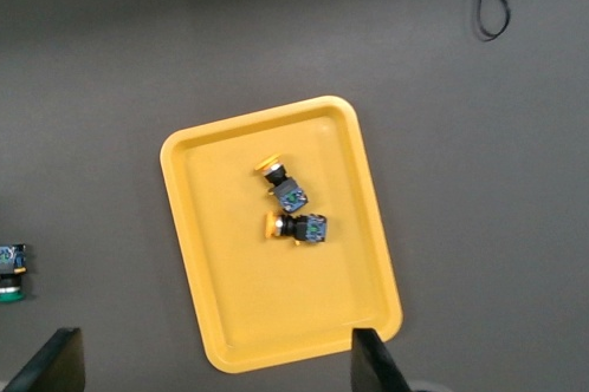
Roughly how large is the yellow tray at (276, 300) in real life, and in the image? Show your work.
True size ≈ 33.8 cm
Opposite edges: (252, 114), (309, 356)
Size in the image = √((309 − 252)² + (356 − 114)²) = 249 px
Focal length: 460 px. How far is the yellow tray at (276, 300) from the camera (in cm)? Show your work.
Distance = focal length × true size / size in the image = 460 × 33.8 / 249 = 62.4 cm
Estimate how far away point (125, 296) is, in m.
0.65
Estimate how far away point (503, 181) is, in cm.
61.1
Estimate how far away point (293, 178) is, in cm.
62.8
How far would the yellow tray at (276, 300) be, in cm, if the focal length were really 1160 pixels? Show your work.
Distance = focal length × true size / size in the image = 1160 × 33.8 / 249 = 157.5 cm
